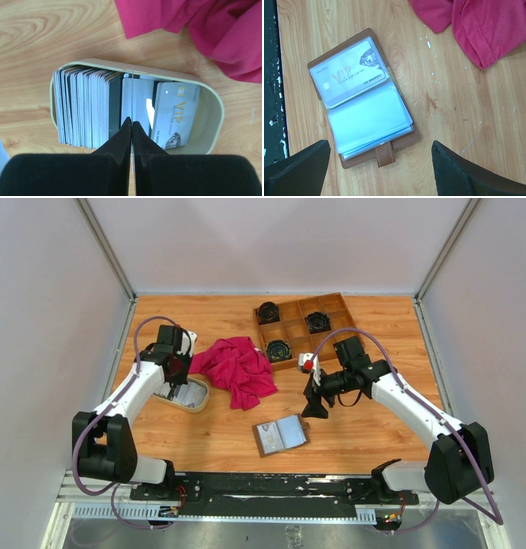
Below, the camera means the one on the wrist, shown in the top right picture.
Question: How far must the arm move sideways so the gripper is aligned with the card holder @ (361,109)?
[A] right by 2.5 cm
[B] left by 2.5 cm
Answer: B

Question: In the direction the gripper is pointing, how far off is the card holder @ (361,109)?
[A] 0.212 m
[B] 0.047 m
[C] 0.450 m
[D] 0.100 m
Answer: D

